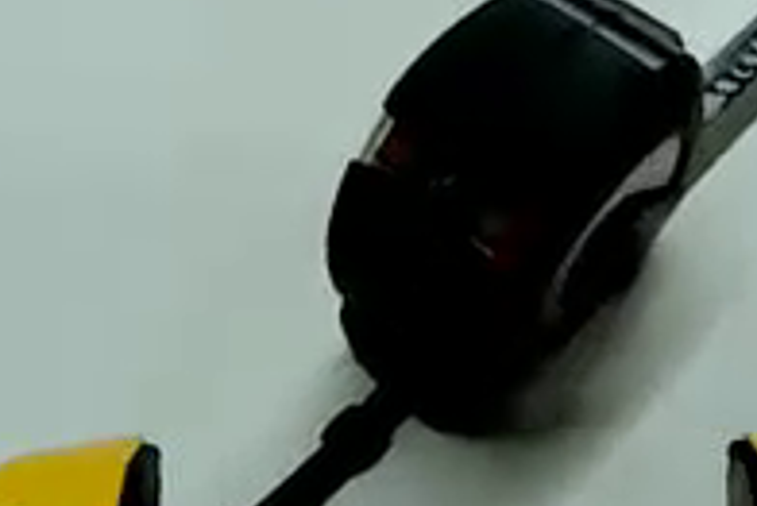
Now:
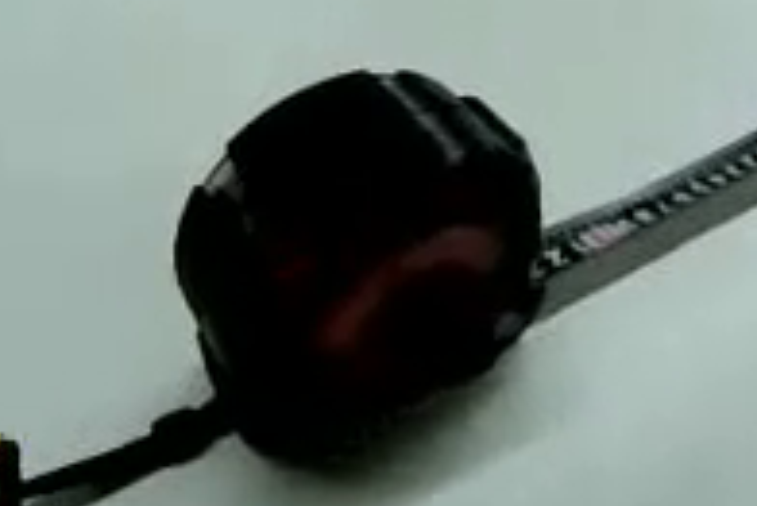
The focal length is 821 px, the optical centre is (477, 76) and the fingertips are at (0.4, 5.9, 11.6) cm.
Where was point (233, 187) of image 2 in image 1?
[389, 149]
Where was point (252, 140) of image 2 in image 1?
[412, 92]
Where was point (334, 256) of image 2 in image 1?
[547, 205]
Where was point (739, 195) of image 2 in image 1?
out of view
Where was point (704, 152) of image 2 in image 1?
[754, 12]
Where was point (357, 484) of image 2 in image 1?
[543, 445]
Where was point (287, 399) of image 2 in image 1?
[475, 370]
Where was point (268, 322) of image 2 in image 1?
[471, 295]
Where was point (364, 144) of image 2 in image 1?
[550, 73]
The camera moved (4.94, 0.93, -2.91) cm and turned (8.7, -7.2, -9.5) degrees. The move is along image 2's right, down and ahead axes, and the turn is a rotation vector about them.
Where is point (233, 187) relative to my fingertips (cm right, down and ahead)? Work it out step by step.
Same point in image 1: (389, 149)
Lens distortion: small
Without the rotation = (389, 149) rotated by (-8.7, 7.2, 9.5) degrees = (470, 269)
Parallax in x = 470 - 233 = 237 px
Pixels from centre = 470 - 477 = -7 px
Depth = (focal length × move right - pixels from centre × move ahead) / parallax = (821 × 4.94 - (-7) × (-2.91)) / 237 = (4055.74 - 20.37) / 237 = 4035.37 / 237 = 17.0 cm
Right of the camera ≈ -5.3 cm
Down from the camera ≈ 2.4 cm
From the fingertips = (right, down, depth) - fingertips = (-5.3, 2.4, 17.0) - (0.4, 5.9, 11.6) = (-5.7, -3.5, 5.4) cm
Between the fingers? no
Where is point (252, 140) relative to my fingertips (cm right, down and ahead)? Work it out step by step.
Same point in image 1: (412, 92)
Lens distortion: small
Without the rotation = (412, 92) rotated by (-8.7, 7.2, 9.5) degrees = (503, 215)
Parallax in x = 503 - 252 = 251 px
Pixels from centre = 503 - 477 = 26 px
Depth = (focal length × move right - pixels from centre × move ahead) / parallax = (821 × 4.94 - 26 × (-2.91)) / 251 = (4055.74 - (-75.66)) / 251 = 4131.4 / 251 = 16.5 cm
Right of the camera ≈ -4.7 cm
Down from the camera ≈ 1.3 cm
From the fingertips = (right, down, depth) - fingertips = (-4.7, 1.3, 16.5) - (0.4, 5.9, 11.6) = (-5.1, -4.6, 4.9) cm
Between the fingers? no
